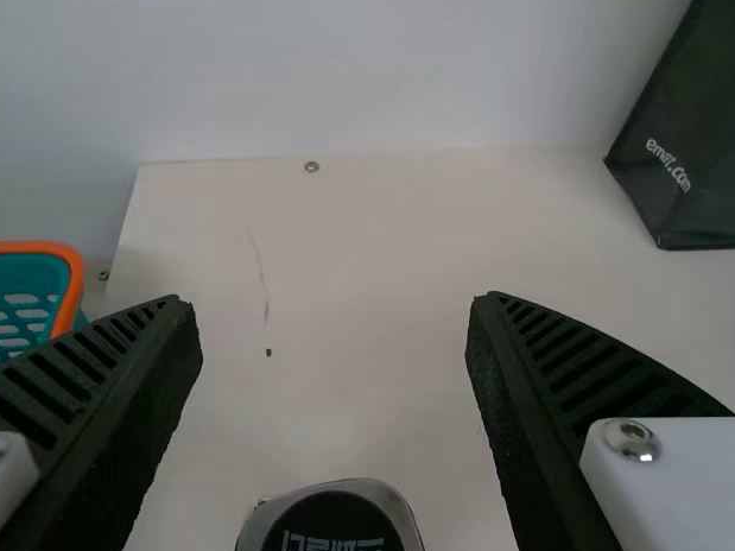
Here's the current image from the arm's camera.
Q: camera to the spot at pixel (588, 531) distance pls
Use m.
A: 0.061
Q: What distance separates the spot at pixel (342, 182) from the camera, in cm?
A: 45.0
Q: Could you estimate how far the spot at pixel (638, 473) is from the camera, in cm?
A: 6.1
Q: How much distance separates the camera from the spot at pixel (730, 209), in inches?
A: 15.3
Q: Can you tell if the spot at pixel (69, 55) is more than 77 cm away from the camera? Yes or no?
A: No.
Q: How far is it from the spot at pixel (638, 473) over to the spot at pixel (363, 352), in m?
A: 0.286
